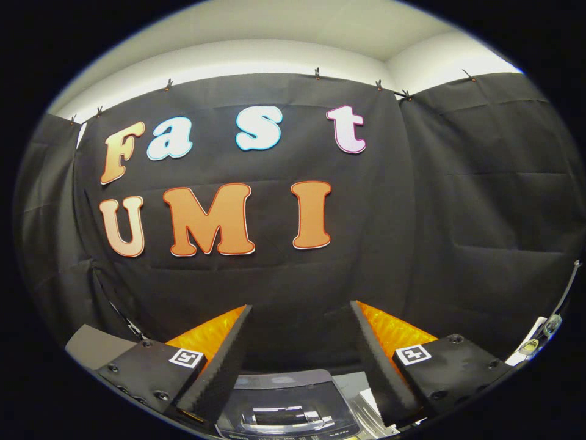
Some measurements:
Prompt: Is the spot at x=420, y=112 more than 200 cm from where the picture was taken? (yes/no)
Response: No

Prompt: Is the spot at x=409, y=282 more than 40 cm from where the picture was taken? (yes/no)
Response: Yes

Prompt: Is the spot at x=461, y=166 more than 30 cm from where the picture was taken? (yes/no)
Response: Yes

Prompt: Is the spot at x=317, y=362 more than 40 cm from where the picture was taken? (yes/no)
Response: Yes

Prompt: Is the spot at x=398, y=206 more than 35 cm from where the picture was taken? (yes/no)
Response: Yes

